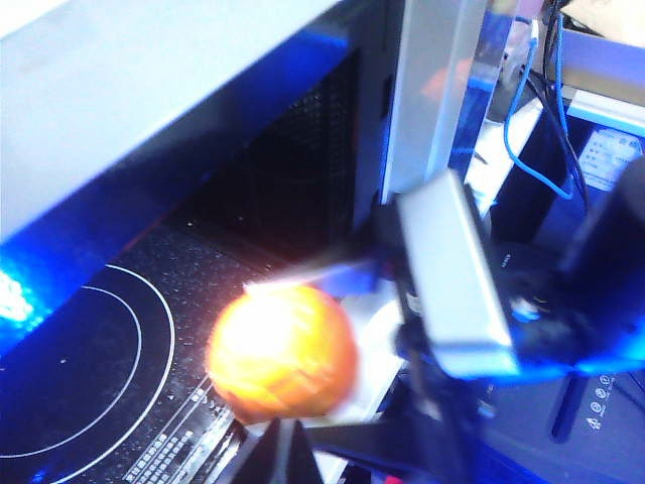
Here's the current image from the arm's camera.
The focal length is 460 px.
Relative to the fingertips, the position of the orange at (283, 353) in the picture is higher.
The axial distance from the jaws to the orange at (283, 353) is 9cm.
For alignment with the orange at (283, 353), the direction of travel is left.
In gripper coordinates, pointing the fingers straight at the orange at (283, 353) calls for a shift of 1cm to the left and 6cm down.
